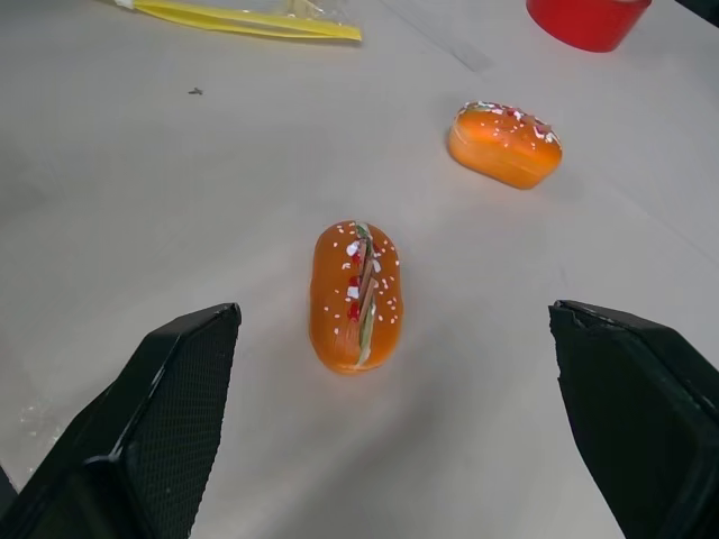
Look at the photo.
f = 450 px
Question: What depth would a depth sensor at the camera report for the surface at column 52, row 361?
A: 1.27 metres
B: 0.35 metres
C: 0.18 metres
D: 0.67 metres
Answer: C

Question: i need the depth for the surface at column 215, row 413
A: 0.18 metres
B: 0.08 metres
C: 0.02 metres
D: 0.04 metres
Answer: B

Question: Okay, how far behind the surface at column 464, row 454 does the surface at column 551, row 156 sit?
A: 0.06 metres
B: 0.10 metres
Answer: B

